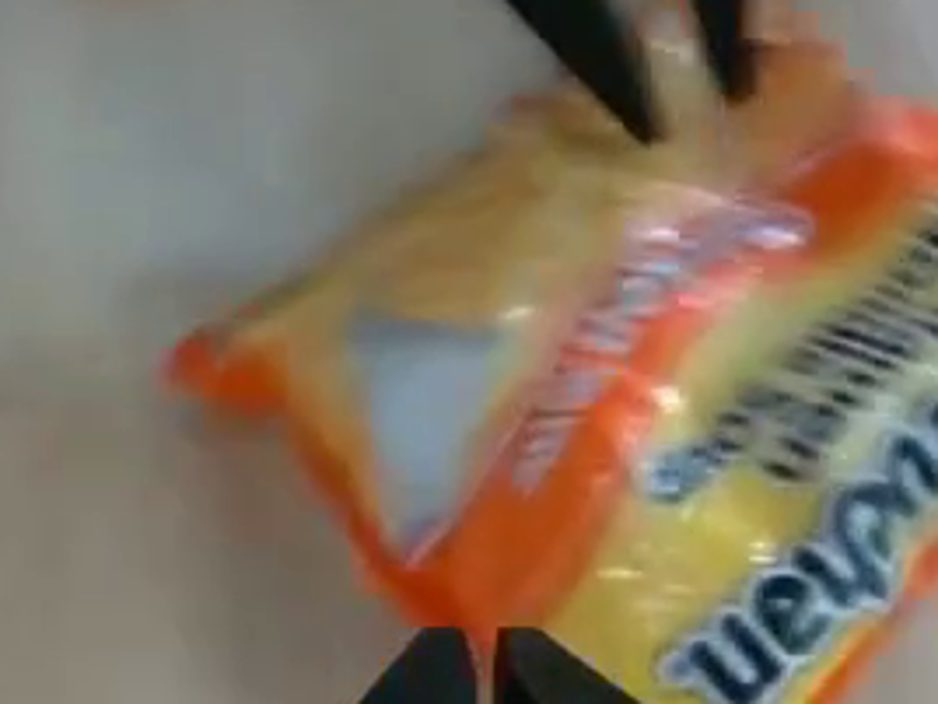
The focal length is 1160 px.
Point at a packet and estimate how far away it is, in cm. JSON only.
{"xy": [715, 429], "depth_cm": 15.5}
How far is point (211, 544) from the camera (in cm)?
19.1
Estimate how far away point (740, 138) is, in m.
0.180
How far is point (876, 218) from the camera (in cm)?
16.9
